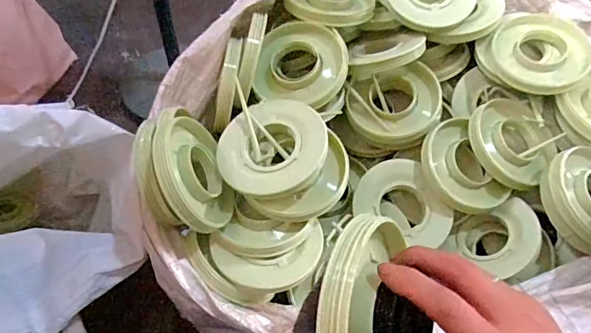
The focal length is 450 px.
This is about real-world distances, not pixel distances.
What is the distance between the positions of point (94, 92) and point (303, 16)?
872 mm

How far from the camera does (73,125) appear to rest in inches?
22.82

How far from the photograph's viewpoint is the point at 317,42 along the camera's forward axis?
598 mm

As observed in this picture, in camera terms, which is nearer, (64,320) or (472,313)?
(472,313)

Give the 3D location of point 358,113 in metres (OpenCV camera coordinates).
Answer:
(0.089, -0.075, 0.638)

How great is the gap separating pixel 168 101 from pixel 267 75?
0.438 feet

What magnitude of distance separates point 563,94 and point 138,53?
1.165 metres

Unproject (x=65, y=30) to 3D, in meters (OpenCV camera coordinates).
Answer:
(-0.755, -0.445, 1.474)

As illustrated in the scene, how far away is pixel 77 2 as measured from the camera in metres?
1.487

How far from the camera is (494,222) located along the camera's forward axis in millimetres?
647

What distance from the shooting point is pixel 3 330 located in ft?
1.948

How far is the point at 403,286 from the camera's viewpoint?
26.9cm

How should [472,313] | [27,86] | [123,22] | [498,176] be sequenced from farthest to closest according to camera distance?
[123,22] → [27,86] → [498,176] → [472,313]

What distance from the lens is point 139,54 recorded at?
1374 mm

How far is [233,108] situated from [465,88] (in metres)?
0.354

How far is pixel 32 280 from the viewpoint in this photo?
0.653 m

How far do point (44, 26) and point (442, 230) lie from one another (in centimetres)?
110.0

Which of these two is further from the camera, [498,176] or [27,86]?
[27,86]

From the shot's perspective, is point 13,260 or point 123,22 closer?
point 13,260

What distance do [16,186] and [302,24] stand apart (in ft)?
2.393

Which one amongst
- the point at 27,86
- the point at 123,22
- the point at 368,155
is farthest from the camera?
the point at 123,22

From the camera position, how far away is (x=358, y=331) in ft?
0.938

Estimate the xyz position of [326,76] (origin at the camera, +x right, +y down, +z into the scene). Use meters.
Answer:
(0.042, -0.120, 0.600)
